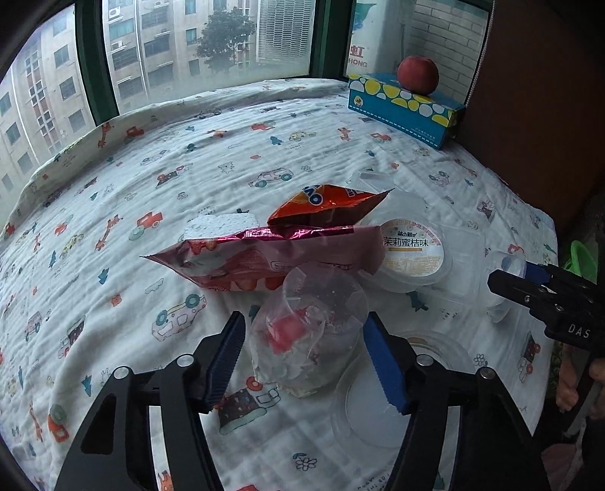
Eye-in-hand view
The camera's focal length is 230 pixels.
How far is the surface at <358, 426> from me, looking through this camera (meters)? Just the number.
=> 0.122
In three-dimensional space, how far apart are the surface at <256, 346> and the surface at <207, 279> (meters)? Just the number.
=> 0.054
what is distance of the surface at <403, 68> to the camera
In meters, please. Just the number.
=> 0.292
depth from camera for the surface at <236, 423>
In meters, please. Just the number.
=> 0.118
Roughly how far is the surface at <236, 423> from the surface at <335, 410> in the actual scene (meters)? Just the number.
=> 0.066
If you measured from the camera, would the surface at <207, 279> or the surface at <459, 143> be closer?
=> surface at <207, 279>
